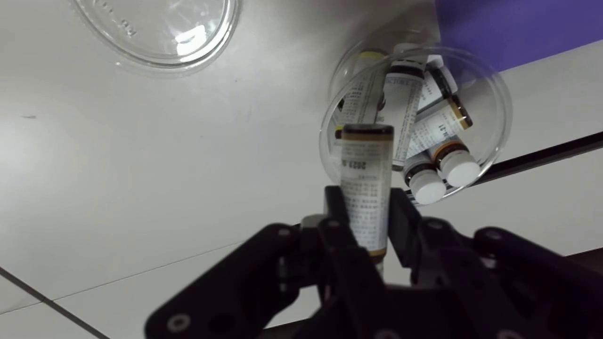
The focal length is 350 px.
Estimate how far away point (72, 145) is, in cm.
30.1
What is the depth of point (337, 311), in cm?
8.5
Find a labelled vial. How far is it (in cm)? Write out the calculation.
Pixel: (365, 181)
Opposite edges: (341, 189), (390, 191)
Apparent span = sqrt((390 - 341)^2 + (191 - 189)^2) = 49 px
Actual span: about 2.2 cm
Depth = focal length * actual span / apparent span = 350 * 2.2 / 49 = 15.7 cm
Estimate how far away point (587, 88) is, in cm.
27.6
